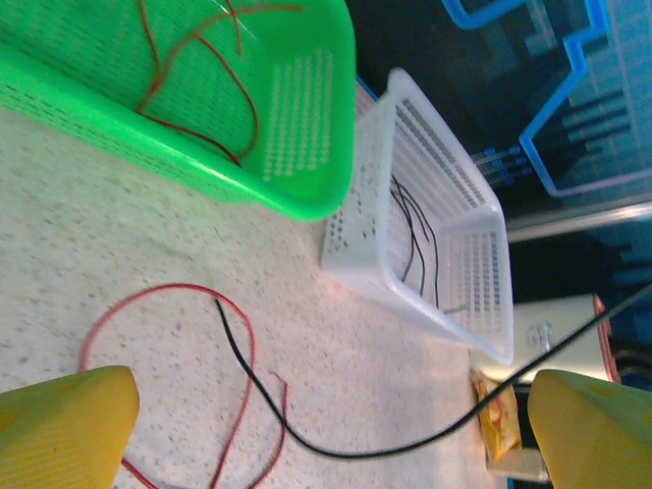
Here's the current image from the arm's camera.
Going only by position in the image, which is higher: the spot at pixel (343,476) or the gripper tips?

the gripper tips

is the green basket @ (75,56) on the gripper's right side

no

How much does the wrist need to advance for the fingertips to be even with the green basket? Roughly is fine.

about 22 cm

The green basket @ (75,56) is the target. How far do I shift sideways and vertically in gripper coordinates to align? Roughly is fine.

left: 18 cm, then up: 7 cm

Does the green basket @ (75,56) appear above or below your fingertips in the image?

above

